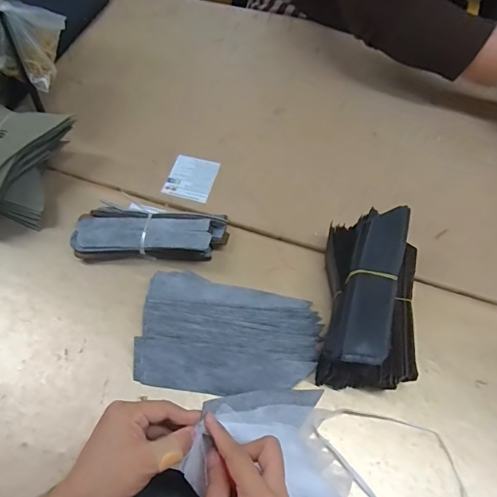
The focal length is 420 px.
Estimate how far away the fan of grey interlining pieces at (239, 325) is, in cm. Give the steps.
Edge pixels: (141, 324), (317, 353)
Physical size ≈ 21.9 cm
Size in the image = √((317 − 141)² + (353 − 324)²) = 178 px
Depth = focal length × physical size / size in the image = 420 × 21.9 / 178 = 51.7 cm
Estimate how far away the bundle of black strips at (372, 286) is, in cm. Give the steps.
Edge pixels: (371, 208), (371, 388)
Physical size ≈ 21.5 cm
Size in the image = 388 − 208 = 180 px
Depth = focal length × physical size / size in the image = 420 × 21.5 / 180 = 50.2 cm
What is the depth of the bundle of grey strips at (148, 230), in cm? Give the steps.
Edge pixels: (72, 232), (228, 234)
Physical size ≈ 21.7 cm
Size in the image = √((228 − 72)² + (234 − 232)²) = 156 px
Depth = focal length × physical size / size in the image = 420 × 21.7 / 156 = 58.4 cm
